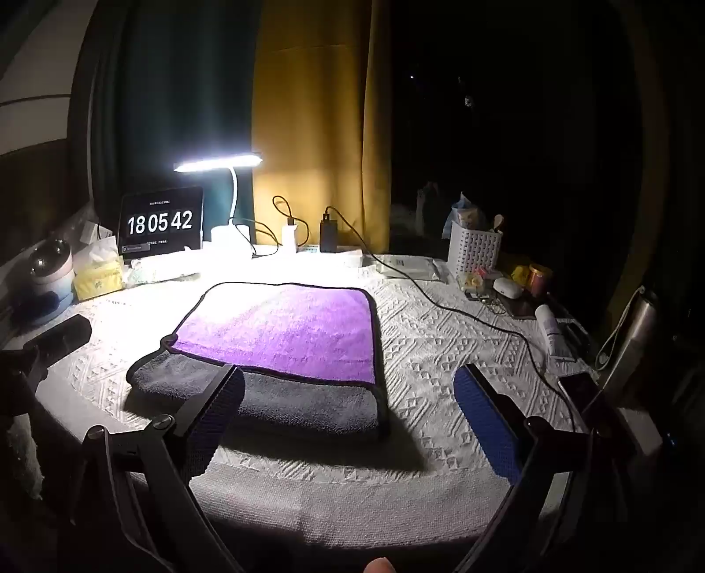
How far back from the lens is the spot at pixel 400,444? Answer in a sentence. The spot at pixel 400,444 appears at a camera distance of 223 millimetres.
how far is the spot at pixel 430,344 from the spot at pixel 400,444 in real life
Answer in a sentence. Going straight from the spot at pixel 400,444 to the spot at pixel 430,344 covers 170 millimetres.
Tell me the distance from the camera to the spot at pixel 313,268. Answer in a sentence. The distance from the camera to the spot at pixel 313,268 is 575 millimetres.
